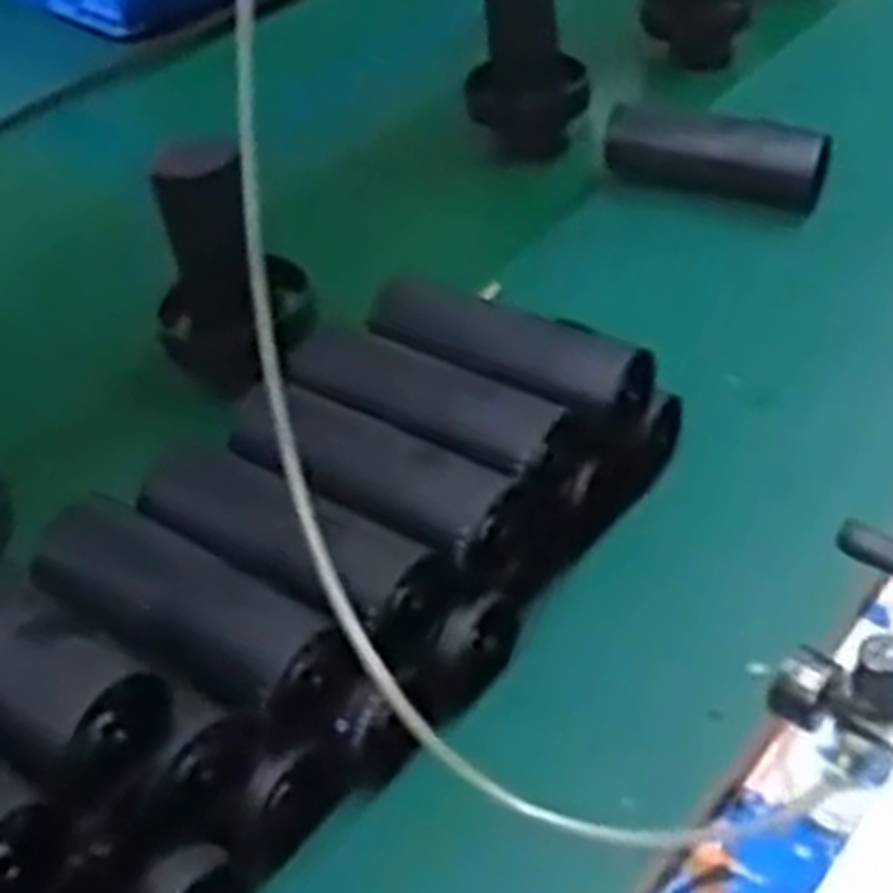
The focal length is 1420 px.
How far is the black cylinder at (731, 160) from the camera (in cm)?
105.9
